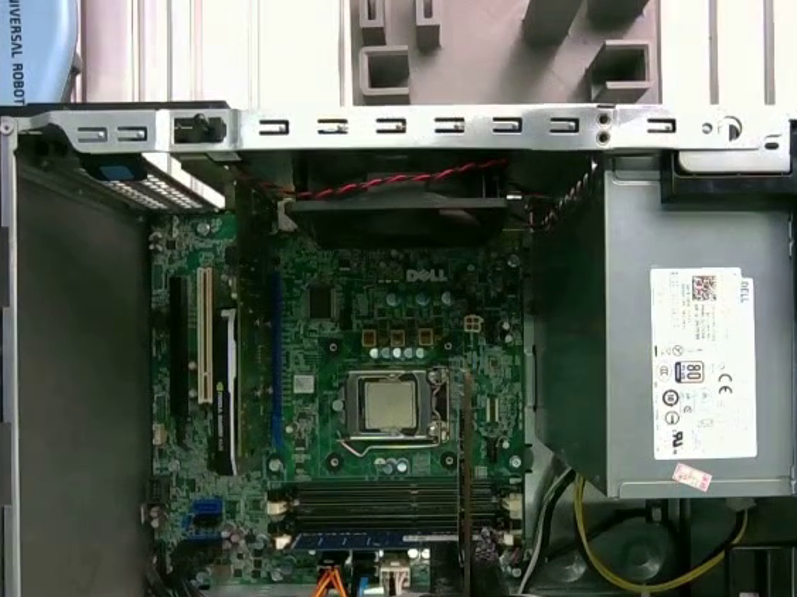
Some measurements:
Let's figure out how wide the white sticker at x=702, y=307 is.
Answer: It's about 4.1 cm across.
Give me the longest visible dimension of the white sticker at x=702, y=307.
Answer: That's around 7.7 cm.
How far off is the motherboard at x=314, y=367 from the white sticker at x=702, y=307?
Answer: approx 23.4 cm
